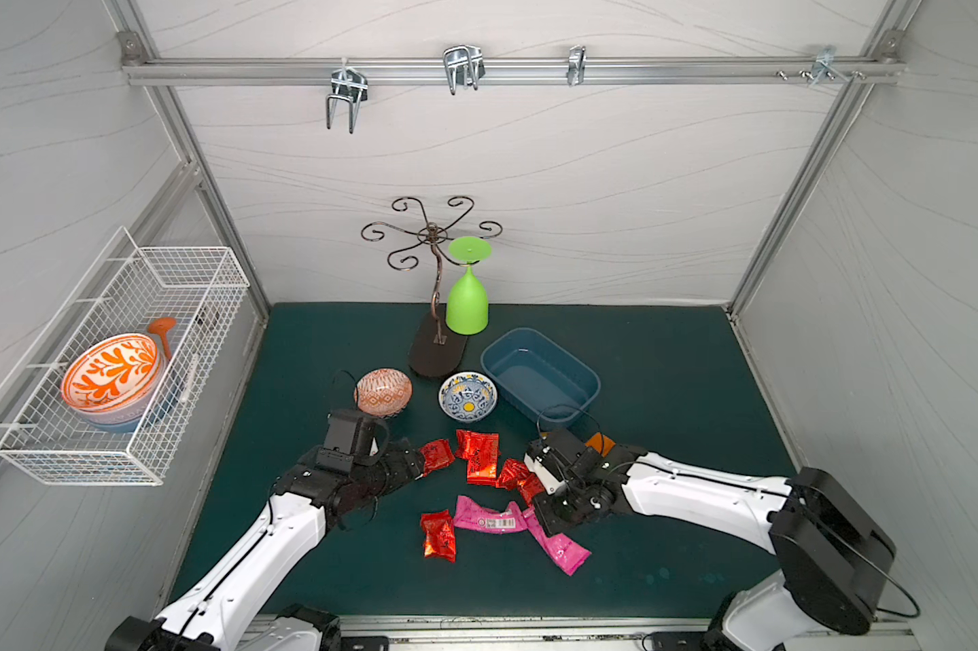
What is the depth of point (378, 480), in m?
0.72
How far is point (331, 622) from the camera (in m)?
0.67
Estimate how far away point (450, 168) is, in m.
0.98
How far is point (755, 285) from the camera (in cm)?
118.9
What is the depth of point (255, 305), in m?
1.22
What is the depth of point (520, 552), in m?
0.86
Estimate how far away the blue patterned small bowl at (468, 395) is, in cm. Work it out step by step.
True size ≈ 12.8 cm
Opposite edges: (437, 395), (499, 395)
Size in the image = 499 - 437 = 62 px
Focal length ≈ 500 px
Depth = focal length · true size / size in the image = 500 · 12.8 / 62 = 103.2 cm
